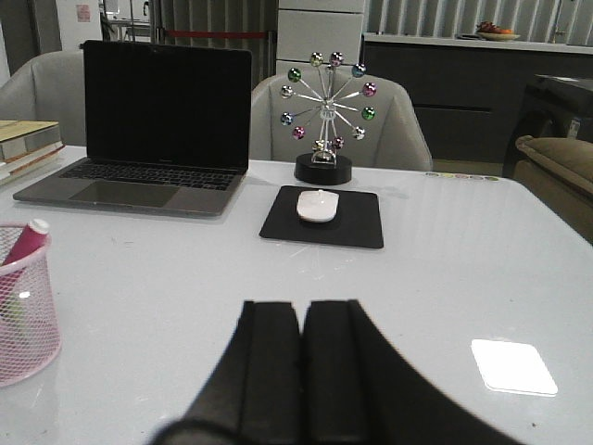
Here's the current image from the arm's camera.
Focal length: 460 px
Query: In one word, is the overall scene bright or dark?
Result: Bright
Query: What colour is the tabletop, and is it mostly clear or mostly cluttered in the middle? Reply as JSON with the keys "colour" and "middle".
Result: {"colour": "white", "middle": "clear"}
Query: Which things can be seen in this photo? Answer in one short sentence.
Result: There is an open laptop, a white mouse on a black pad, a decoration with colourful balls, a pink mesh holder, some books and a white square.
Query: What depth would a depth sensor at the camera report for the holder at (27, 316)? A rough figure will do.
Result: about 13 inches
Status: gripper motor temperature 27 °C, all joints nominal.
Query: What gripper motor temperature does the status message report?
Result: 27 °C
Query: Which of the two, the point at (568, 85) or the point at (372, 84), is further from the camera?
Result: the point at (568, 85)
